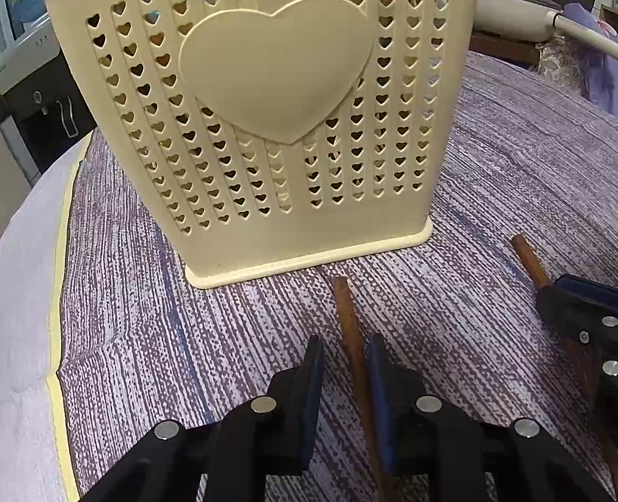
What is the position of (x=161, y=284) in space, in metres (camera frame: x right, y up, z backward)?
(-0.082, -0.018, -0.163)

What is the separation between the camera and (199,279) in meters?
0.157

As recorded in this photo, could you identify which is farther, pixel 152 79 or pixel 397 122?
pixel 397 122

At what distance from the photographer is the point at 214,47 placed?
75 millimetres

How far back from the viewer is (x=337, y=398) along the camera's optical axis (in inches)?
4.53

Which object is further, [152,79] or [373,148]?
[373,148]

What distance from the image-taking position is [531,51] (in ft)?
1.546

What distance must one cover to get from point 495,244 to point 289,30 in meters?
0.144

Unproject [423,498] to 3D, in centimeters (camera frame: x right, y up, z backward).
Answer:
(3.8, -8.8, -8.4)

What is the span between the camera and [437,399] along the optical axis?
0.073 meters

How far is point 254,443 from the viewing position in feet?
0.210

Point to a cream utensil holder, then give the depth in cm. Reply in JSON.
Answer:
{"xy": [293, 120], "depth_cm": 9.9}

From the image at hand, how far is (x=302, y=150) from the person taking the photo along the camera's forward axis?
0.110m

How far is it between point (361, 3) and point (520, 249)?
0.142 m

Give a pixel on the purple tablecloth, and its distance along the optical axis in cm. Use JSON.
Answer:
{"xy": [528, 183], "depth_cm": 18.0}

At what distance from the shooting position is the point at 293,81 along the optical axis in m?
0.088

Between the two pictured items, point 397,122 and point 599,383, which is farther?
point 397,122

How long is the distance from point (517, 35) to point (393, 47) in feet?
2.289

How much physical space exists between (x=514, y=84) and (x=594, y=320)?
36.1 cm

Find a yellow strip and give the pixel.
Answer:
[57, 329]
